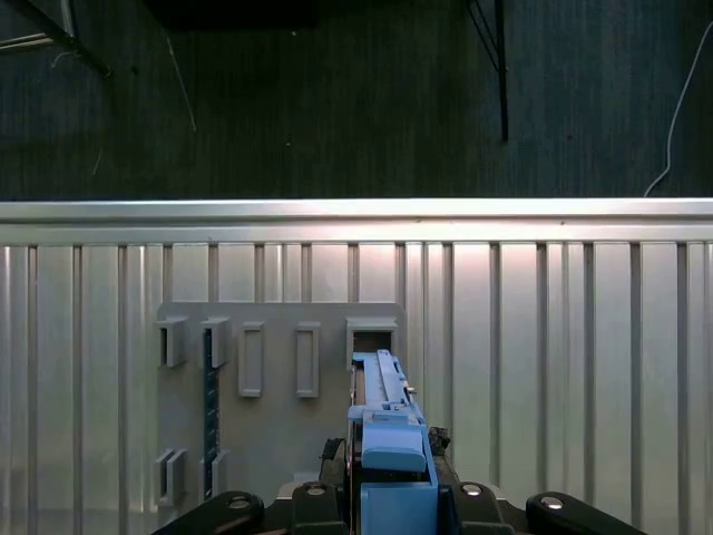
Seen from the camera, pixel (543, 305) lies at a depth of 371 mm.
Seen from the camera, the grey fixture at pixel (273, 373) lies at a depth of 362 mm.
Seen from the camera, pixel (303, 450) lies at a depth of 362 mm.
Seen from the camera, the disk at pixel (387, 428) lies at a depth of 133 mm.
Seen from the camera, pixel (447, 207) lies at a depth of 372 mm.
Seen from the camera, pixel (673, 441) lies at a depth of 369 mm.
